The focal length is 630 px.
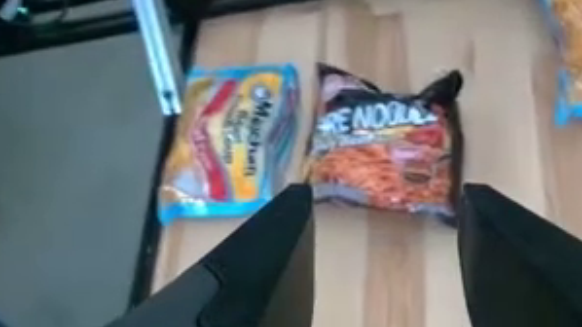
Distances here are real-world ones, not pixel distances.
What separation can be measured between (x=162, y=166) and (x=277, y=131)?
113 millimetres

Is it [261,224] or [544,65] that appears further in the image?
[544,65]

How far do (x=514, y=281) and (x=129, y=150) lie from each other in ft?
5.551

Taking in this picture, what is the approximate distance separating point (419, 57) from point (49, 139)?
5.044 feet

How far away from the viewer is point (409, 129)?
44.9 centimetres

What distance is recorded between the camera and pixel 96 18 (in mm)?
695

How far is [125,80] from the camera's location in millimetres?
1821

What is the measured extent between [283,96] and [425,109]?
13.4 centimetres

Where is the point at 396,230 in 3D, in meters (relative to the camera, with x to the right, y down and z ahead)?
(0.081, 0.051, 0.484)

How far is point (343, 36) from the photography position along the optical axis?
0.572 meters

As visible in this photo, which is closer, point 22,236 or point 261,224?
point 261,224

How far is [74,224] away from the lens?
168.2cm

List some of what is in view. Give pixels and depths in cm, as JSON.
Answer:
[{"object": "dark packet", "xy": [384, 146], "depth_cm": 45.4}]

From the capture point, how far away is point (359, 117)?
18.31 inches

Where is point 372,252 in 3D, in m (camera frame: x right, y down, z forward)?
(0.063, 0.067, 0.485)

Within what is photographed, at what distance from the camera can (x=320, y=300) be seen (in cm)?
48.7

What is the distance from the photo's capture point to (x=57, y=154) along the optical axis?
181.0cm

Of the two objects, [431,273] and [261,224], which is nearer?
[261,224]
